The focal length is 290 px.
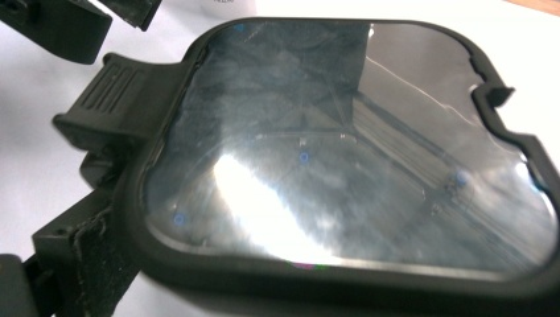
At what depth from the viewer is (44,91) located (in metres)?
0.200

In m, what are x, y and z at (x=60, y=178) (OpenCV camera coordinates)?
(-0.119, 0.011, 0.154)

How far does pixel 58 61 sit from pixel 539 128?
0.333 m

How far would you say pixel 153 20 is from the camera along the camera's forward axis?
25.9 cm

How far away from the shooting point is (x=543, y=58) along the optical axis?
0.667 feet

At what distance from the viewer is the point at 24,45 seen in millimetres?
238

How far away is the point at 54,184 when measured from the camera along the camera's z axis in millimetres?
152

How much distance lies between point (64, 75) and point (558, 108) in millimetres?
331

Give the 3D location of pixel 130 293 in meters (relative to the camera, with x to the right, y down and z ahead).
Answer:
(-0.061, 0.056, 0.117)

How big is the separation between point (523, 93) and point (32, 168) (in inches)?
11.76

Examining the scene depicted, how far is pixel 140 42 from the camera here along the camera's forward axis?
0.235m

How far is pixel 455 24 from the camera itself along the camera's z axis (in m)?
0.237

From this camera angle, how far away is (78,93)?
0.650 ft

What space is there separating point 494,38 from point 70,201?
306 millimetres

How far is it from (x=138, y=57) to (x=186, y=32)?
4.7cm

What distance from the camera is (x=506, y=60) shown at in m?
0.204

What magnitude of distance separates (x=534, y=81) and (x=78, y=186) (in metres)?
0.286

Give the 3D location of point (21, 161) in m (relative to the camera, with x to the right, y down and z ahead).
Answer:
(-0.147, 0.002, 0.162)
